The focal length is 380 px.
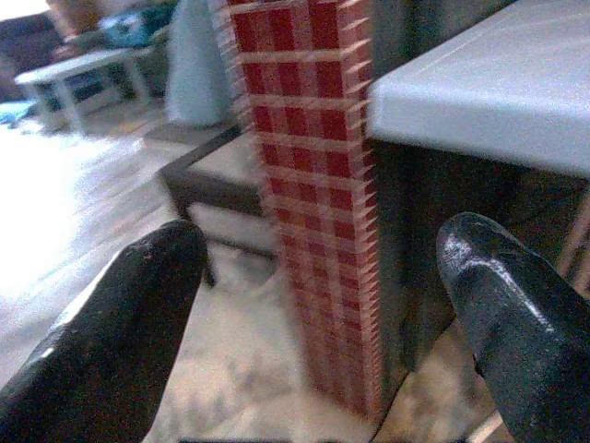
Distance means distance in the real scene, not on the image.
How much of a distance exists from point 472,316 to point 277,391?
0.876 m

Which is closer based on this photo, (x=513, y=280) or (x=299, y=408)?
(x=513, y=280)

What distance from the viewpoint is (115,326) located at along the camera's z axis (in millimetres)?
61

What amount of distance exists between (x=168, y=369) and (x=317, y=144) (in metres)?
0.374

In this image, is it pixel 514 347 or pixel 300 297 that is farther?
pixel 300 297

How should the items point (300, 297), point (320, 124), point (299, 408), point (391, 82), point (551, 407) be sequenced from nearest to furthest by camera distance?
point (551, 407)
point (391, 82)
point (320, 124)
point (300, 297)
point (299, 408)

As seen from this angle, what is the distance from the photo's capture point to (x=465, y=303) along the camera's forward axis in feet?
0.282

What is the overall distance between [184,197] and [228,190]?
0.169m

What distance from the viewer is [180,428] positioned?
2.717 ft

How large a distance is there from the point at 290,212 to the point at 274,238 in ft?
0.256

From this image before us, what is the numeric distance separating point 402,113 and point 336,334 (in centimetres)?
45.5

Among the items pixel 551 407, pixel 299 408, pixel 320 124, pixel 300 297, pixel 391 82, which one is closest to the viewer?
pixel 551 407

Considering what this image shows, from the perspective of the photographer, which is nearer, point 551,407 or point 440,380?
point 551,407

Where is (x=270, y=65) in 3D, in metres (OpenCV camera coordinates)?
(-0.026, -0.164, 0.396)

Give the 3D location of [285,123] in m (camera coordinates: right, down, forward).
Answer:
(-0.012, -0.113, 0.438)

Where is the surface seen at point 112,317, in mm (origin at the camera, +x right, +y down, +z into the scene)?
(-30, 16, 61)

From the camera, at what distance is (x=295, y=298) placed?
0.672 metres

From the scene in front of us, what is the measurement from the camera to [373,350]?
0.655 m

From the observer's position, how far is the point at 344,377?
29.76 inches

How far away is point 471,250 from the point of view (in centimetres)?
8.4

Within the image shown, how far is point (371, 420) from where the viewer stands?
2.623ft

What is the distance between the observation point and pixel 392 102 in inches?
13.09
